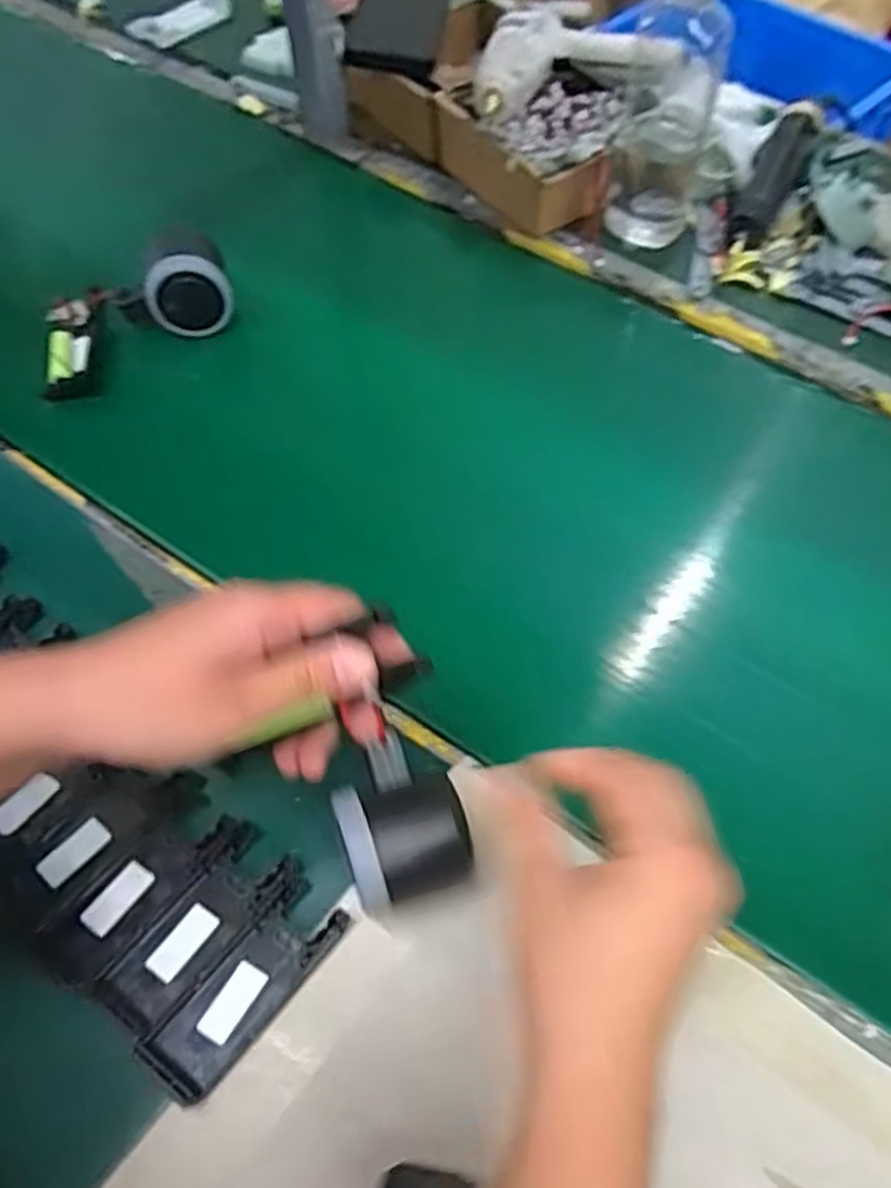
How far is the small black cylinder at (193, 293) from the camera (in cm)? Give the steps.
Edge pixels: (187, 234), (187, 339)
True span ≈ 7.8 cm
Span in the image = 339 − 234 = 105 px
Focal length ≈ 810 px
Distance = focal length × true span / span in the image = 810 × 7.8 / 105 = 60.2 cm
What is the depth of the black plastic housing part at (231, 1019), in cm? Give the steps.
Edge pixels: (163, 1083), (338, 909)
True span ≈ 11.4 cm
Span in the image = √((338 − 163)² + (1083 − 909)²) = 247 px
Distance = focal length × true span / span in the image = 810 × 11.4 / 247 = 37.4 cm
